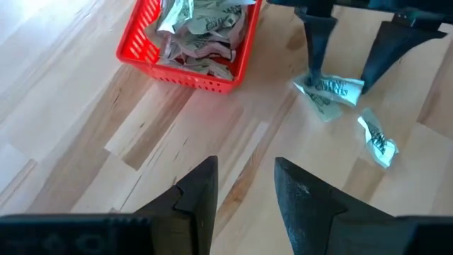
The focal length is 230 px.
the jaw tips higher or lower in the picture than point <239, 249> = higher
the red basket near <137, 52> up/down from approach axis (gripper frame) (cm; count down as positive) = -5
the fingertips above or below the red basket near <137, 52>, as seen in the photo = below
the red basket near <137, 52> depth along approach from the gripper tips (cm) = 13
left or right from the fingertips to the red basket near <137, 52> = left
